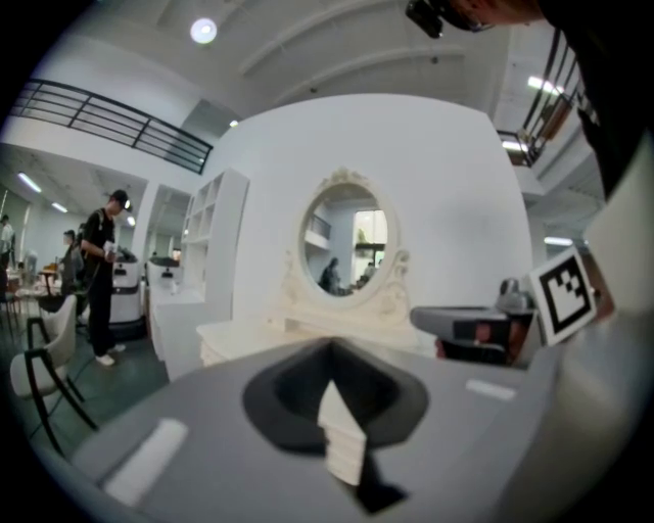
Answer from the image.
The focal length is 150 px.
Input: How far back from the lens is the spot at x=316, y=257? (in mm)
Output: About 807 mm.
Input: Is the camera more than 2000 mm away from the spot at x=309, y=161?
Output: No.
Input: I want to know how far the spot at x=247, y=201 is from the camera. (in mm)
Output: About 1219 mm.
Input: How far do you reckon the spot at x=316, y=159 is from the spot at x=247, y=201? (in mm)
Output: About 720 mm.
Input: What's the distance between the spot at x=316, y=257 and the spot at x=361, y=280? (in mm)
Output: About 270 mm.
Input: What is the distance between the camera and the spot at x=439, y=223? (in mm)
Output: About 553 mm.
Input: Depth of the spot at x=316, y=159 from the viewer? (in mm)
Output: About 901 mm.
